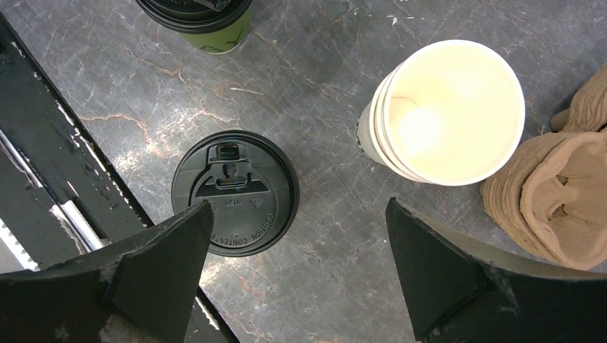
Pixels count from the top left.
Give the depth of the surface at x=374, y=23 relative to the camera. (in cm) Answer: It's 32.5 cm away.
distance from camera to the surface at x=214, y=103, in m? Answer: 0.322 m from the camera.
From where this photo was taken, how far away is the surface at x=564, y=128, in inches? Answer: Maybe 11.7 in.
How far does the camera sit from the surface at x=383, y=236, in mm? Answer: I'd say 338 mm.
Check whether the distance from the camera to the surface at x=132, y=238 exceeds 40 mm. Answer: Yes
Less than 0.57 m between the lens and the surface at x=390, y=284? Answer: Yes
